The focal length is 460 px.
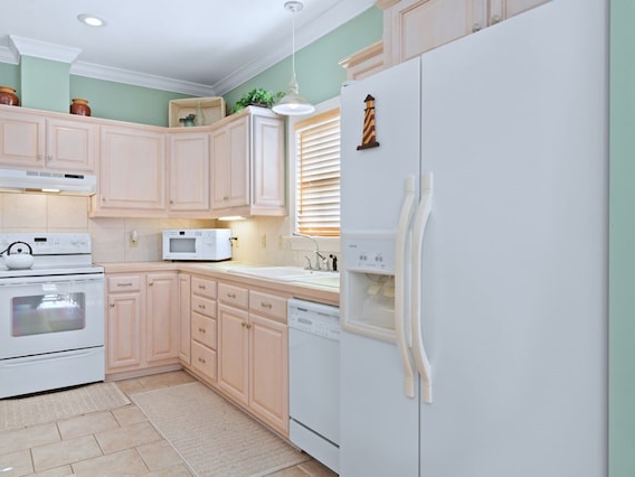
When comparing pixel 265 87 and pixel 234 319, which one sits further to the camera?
pixel 265 87

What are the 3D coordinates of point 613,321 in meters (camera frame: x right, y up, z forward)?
(0.68, -0.19, 1.07)

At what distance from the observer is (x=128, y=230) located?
4404 millimetres

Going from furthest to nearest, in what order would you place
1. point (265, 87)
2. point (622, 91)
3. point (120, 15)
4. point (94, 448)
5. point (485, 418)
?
point (265, 87)
point (120, 15)
point (94, 448)
point (485, 418)
point (622, 91)

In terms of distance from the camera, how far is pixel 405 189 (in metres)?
1.57

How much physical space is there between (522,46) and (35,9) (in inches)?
133

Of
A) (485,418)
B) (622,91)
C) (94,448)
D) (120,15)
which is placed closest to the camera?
(622,91)

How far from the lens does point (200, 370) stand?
3585 mm

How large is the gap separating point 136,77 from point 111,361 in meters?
2.66

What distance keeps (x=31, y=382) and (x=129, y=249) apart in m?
1.44

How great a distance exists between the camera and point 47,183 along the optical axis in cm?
368

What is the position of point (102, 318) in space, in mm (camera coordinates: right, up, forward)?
(-1720, -639, 3686)

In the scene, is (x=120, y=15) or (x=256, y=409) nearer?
(x=256, y=409)

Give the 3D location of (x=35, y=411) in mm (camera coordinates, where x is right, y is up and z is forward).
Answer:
(-1907, -1167, 3109)

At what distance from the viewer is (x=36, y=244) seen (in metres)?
3.87

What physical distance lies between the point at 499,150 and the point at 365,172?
554 millimetres

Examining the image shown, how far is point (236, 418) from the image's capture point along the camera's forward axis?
2.99 m

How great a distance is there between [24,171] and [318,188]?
2.30m

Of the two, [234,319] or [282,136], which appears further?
[282,136]

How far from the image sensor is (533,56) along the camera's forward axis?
121cm

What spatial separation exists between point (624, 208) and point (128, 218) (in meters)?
4.16

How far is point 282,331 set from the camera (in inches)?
99.1

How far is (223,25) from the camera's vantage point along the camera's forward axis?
11.3 ft
